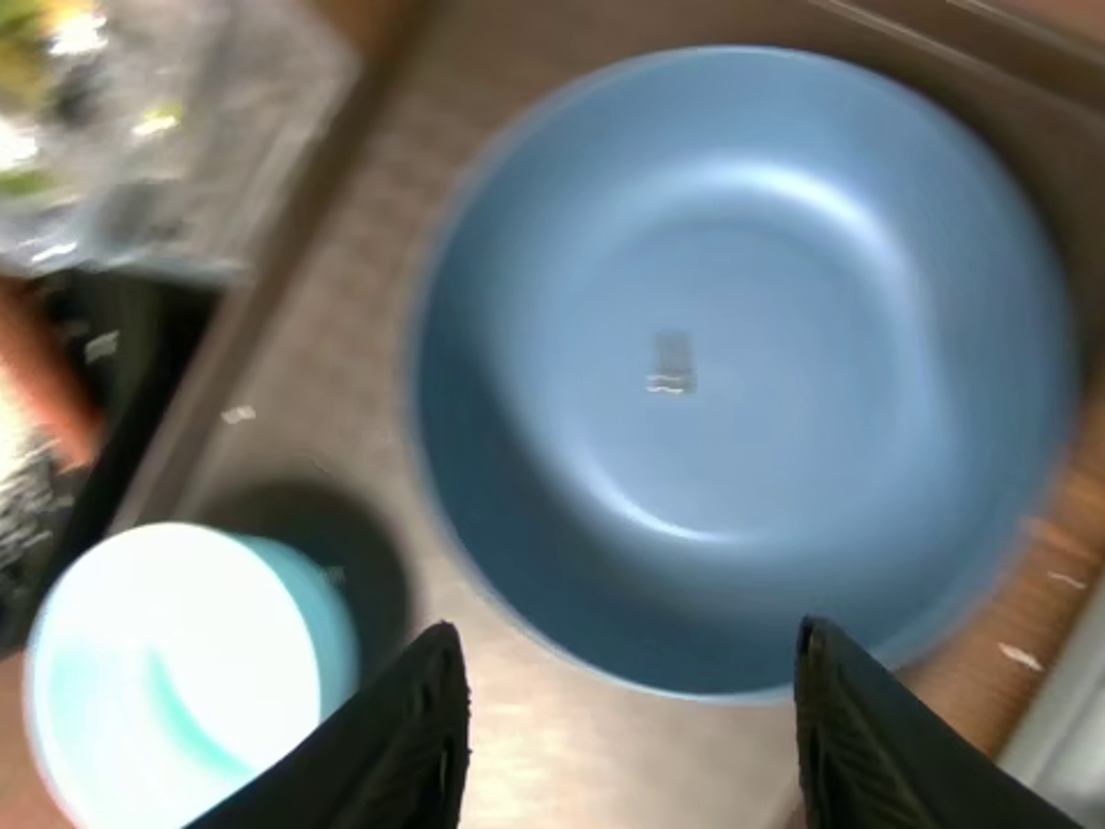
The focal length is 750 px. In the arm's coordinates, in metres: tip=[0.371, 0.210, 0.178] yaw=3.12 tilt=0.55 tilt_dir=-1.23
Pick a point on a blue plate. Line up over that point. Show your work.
Blue plate: at (740, 346)
Spot straight below the gripper: (722, 547)
Error right in the picture ≈ 0.006 m
Error up in the picture ≈ 0.072 m
Picture right, in the arm's axes = (cos(yaw), sin(yaw)) = (cos(3.12), sin(3.12)) = (-1.000, 0.022)
Picture up, in the arm's axes = (-sin(yaw), cos(yaw)) = (-0.022, -1.000)
Move = error right × picture right + error up × picture up = 0.006 × (-1.000, 0.022) + 0.072 × (-0.022, -1.000) = (-0.008, -0.072) m
Goal = tip + move = (0.371, 0.210) + (-0.008, -0.072) = (0.363, 0.138) m
Length of the move = √((-0.008)² + (-0.072)²) = 0.072 m
Lined up already (within 0.02 m)? 0.072 ≥ 0.02, so no
